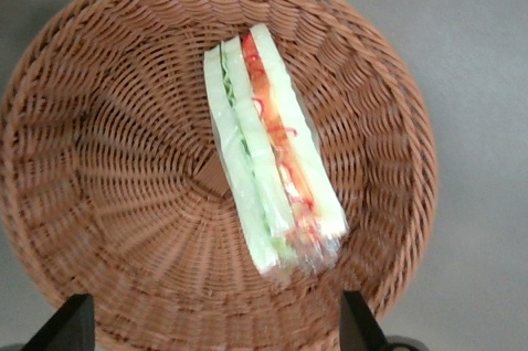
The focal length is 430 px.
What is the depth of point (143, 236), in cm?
33.0
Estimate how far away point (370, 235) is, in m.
0.31
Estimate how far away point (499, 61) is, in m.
0.31
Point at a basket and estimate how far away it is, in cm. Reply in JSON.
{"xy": [117, 211], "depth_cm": 32.6}
